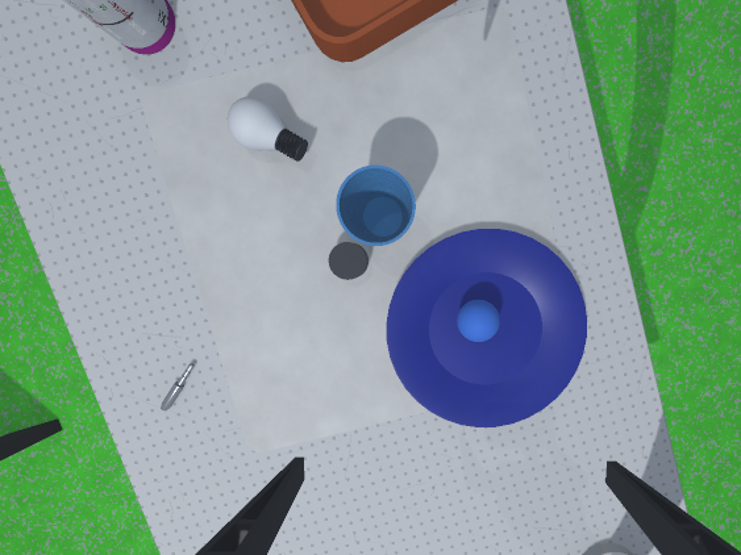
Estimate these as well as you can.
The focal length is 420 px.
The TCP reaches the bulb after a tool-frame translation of seventeen centimetres left, nineteen centimetres up and thirty-five centimetres forward.
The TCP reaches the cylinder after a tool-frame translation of nine centimetres left, six centimetres up and thirty-seven centimetres forward.
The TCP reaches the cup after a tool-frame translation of six centimetres left, twelve centimetres up and forty centimetres forward.
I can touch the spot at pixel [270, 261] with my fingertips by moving nineteen centimetres left, six centimetres up and forty centimetres forward.
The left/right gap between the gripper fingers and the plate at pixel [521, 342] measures eleven centimetres right.
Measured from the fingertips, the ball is thirty-six centimetres away.
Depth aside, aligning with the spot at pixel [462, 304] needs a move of four centimetres right and zero centimetres up.
